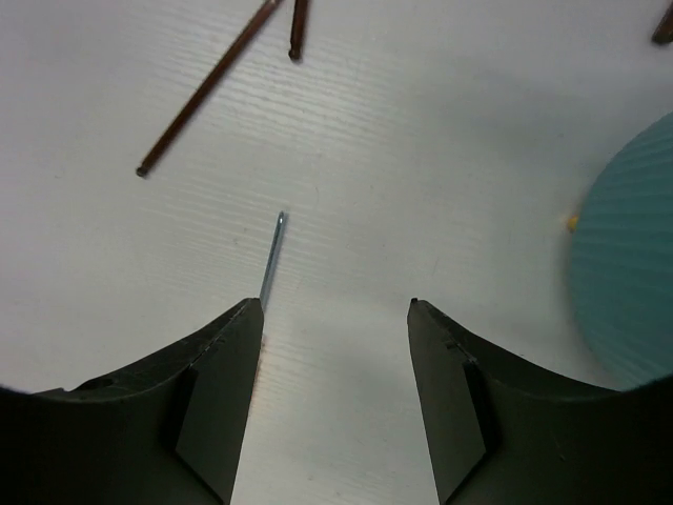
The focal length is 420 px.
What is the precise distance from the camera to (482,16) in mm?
195

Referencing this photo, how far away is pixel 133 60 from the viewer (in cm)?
21.4

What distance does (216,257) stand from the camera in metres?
0.22

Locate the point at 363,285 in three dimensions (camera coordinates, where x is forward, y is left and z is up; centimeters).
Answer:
(21.1, -1.5, -1.8)

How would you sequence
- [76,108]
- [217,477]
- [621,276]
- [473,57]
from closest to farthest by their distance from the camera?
[217,477]
[621,276]
[473,57]
[76,108]

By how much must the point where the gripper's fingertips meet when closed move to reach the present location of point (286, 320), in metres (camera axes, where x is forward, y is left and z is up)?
(0.068, 0.024, -0.015)

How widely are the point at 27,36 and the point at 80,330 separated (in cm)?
16.1

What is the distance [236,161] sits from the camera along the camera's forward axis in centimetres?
21.3

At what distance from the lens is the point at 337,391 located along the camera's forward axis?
217 mm

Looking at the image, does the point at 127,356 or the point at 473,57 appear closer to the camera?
the point at 473,57

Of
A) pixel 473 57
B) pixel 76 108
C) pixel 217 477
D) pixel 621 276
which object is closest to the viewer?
pixel 217 477

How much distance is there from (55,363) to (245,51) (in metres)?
0.20

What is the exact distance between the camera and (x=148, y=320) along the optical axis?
0.23 metres

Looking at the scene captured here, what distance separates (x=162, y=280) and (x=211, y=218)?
0.04 metres

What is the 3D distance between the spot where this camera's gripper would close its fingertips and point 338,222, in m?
0.07

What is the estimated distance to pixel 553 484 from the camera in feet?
0.18

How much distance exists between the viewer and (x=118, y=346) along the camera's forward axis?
0.748 ft

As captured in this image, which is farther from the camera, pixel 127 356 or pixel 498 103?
pixel 127 356

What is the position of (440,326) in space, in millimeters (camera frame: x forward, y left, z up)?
(110, -29, -20)

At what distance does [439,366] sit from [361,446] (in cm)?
13.8

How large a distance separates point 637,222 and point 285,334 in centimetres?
15.9

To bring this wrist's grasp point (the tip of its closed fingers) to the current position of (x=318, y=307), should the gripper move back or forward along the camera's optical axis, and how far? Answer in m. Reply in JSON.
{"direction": "forward", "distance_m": 0.066}

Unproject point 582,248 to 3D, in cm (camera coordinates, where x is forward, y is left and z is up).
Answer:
(17.2, -10.4, 0.1)

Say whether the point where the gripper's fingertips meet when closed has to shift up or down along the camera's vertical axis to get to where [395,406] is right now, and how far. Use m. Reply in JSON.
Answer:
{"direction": "down", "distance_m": 0.060}

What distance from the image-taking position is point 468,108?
0.20 meters

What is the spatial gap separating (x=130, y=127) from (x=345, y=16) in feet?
0.41

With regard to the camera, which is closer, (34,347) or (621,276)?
(621,276)
